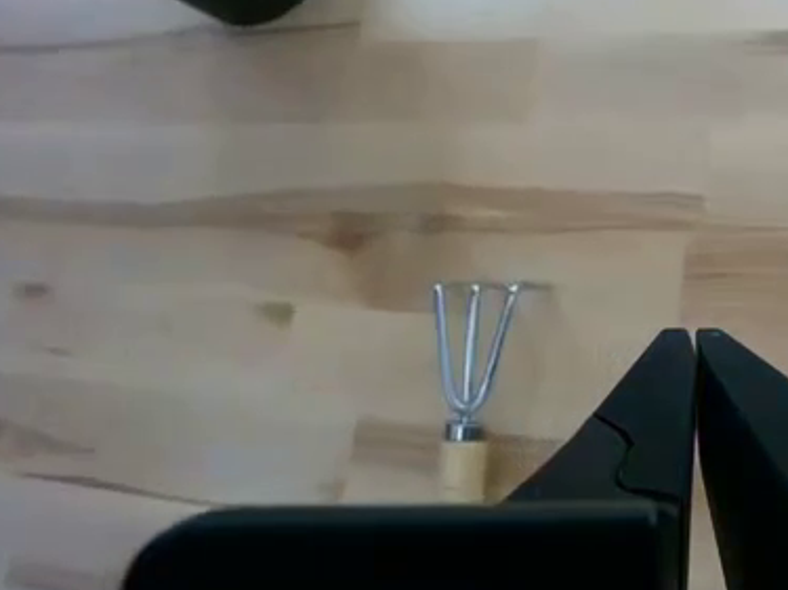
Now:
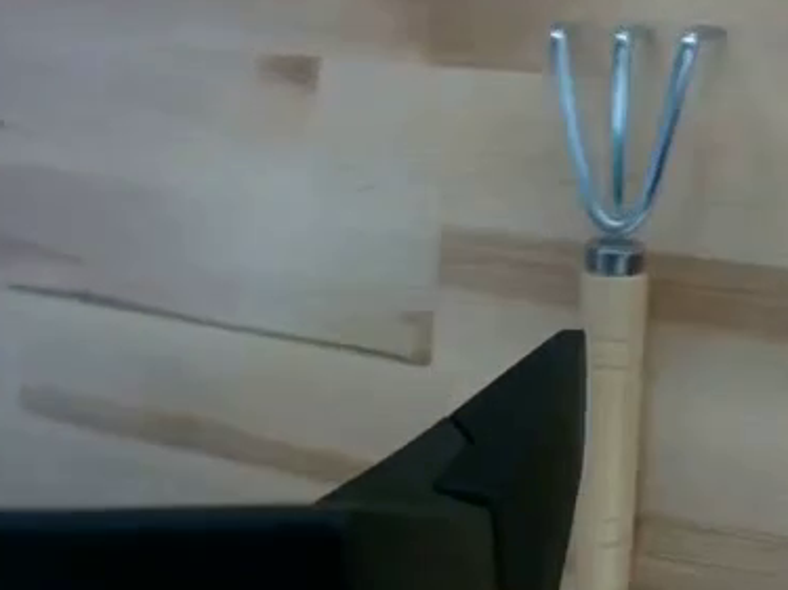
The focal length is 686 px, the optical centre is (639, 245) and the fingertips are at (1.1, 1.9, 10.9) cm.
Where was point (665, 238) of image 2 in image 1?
[507, 426]
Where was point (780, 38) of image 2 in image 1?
[586, 291]
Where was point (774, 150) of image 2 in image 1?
[577, 361]
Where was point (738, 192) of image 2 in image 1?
[557, 391]
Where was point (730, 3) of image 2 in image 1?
[556, 269]
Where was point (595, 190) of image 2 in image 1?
[453, 385]
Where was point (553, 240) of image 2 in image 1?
[429, 425]
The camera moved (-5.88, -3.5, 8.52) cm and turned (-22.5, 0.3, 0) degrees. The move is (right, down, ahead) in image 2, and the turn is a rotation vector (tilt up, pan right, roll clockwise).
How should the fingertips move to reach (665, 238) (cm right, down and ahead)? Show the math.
In image 1: (507, 426)
Lens distortion: small
With the camera's turn undone = (507, 426) rotated by (22.5, -0.3, 0) degrees = (506, 152)
Parallax in x = 506 - 665 = -159 px
Pixels from centre = 506 - 639 = -133 px
Depth = (focal length * move right - pixels from centre * move ahead) / parallax = (686 * (-5.88) - (-133) * 8.52) / (-159) = (-4033.68 - (-1133.16)) / (-159) = -2900.52 / (-159) = 18.2 cm
Right of the camera = (x - centre x) * depth / focal length = (665 - 639) * 18.2 / 686 = 0.7 cm
Down from the camera = (y - centre y) * depth / focal length = (238 - 245) * 18.2 / 686 = -0.2 cm
Offset = (right, down, depth) - fingertips = (0.7, -0.2, 18.2) - (1.1, 1.9, 10.9) = (-0.4, -2.1, 7.3) cm
Between the fingers? no
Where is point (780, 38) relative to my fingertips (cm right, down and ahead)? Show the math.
In image 1: (586, 291)
Lens distortion: small
With the camera's turn undone = (586, 291) rotated by (22.5, -0.3, 0) degrees = (579, 13)
Parallax in x = 579 - 780 = -201 px
Pixels from centre = 579 - 639 = -60 px
Depth = (focal length * move right - pixels from centre * move ahead) / parallax = (686 * (-5.88) - (-60) * 8.52) / (-201) = (-4033.68 - (-511.2)) / (-201) = -3522.48 / (-201) = 17.5 cm
Right of the camera = (x - centre x) * depth / focal length = (780 - 639) * 17.5 / 686 = 3.6 cm
Down from the camera = (y - centre y) * depth / focal length = (38 - 245) * 17.5 / 686 = -5.3 cm
Offset = (right, down, depth) - fingertips = (3.6, -5.3, 17.5) - (1.1, 1.9, 10.9) = (2.5, -7.2, 6.6) cm
Between the fingers? no
